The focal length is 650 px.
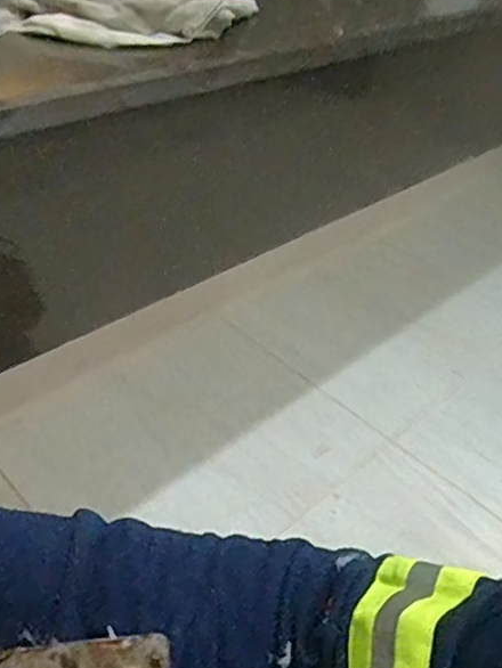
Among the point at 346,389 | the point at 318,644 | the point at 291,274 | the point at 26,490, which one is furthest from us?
the point at 291,274

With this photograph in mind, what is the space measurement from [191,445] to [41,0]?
3.024 ft

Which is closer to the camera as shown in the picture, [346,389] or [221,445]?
[221,445]

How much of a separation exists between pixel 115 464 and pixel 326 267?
33.16 inches

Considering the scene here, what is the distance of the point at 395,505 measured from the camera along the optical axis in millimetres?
1198

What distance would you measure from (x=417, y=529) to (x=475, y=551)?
0.11m

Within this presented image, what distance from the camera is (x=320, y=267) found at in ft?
5.81

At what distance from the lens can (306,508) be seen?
3.839 ft

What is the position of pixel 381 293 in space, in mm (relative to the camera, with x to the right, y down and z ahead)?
(347, -108, 1733)

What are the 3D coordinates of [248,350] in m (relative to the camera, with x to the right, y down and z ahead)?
(-0.007, 0.037, 1.452)

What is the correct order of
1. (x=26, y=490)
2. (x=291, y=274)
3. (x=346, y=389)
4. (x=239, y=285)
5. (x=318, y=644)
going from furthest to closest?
(x=291, y=274) → (x=239, y=285) → (x=346, y=389) → (x=26, y=490) → (x=318, y=644)

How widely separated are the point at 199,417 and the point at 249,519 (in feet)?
0.82

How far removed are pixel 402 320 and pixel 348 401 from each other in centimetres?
41.5

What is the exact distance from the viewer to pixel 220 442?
1.27 m

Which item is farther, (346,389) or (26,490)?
(346,389)

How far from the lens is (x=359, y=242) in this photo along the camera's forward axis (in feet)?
5.75

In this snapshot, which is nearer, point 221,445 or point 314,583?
point 314,583

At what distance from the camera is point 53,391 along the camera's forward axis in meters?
1.24

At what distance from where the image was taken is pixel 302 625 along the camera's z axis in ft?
1.02

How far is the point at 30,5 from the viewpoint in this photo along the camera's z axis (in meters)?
0.47

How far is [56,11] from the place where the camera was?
469 millimetres

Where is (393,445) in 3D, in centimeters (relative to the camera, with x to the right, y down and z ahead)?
(28.0, 21.9, 129.4)

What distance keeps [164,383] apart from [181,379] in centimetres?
4.0
